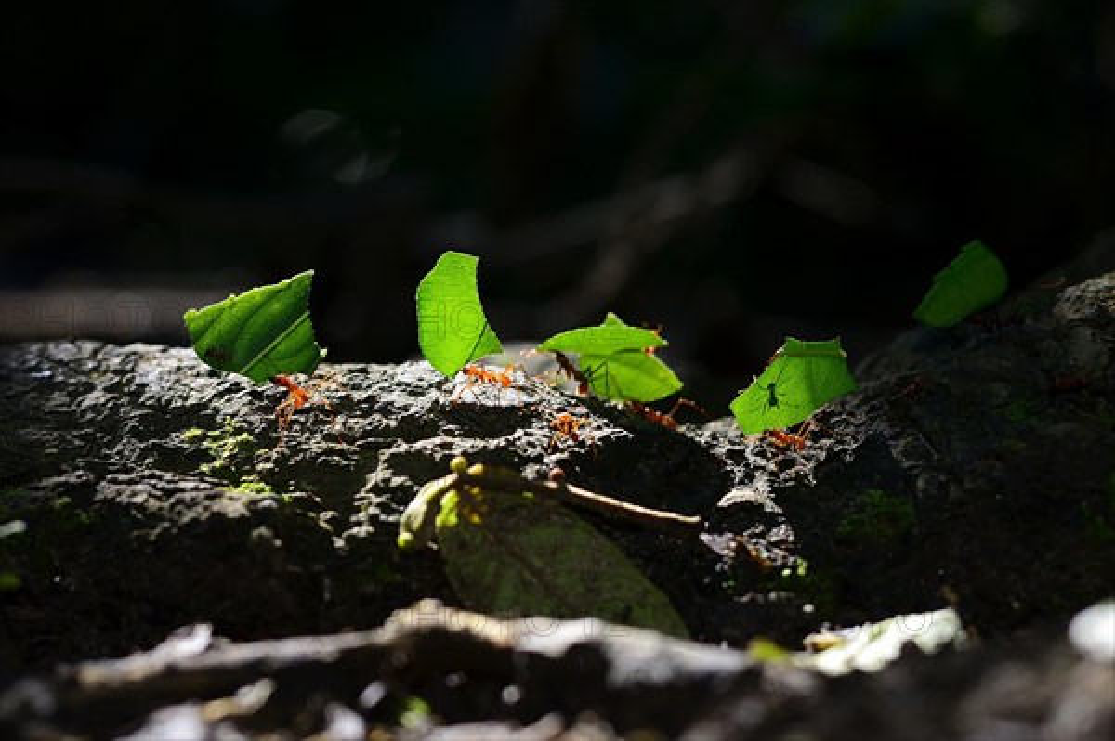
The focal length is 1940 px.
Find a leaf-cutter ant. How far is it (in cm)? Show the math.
Pixel: (487, 377)
Endpoints: (450, 398), (523, 370)
Size in the image = sqrt((523 - 450)^2 + (398 - 370)^2) = 78 px
True size ≈ 1.2 cm
Depth = focal length * true size / size in the image = 1940 * 1.2 / 78 = 29.8 cm
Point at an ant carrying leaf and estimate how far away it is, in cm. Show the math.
Pixel: (616, 361)
Endpoints: (543, 342), (681, 381)
Size in the image = sqrt((681 - 543)^2 + (381 - 342)^2) = 143 px
True size ≈ 2.2 cm
Depth = focal length * true size / size in the image = 1940 * 2.2 / 143 = 29.8 cm
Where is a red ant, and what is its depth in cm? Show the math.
Pixel: (664, 416)
Endpoints: (630, 411), (707, 413)
Size in the image = sqrt((707 - 630)^2 + (413 - 411)^2) = 77 px
True size ≈ 1.1 cm
Depth = focal length * true size / size in the image = 1940 * 1.1 / 77 = 27.7 cm
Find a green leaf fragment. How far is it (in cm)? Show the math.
Pixel: (543, 563)
Endpoints: (437, 524), (684, 624)
Size in the image = sqrt((684 - 437)^2 + (624 - 524)^2) = 266 px
True size ≈ 3.5 cm
Depth = focal length * true size / size in the image = 1940 * 3.5 / 266 = 25.5 cm
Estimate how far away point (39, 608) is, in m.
0.251
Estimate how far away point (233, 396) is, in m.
0.290
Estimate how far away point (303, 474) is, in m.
0.272
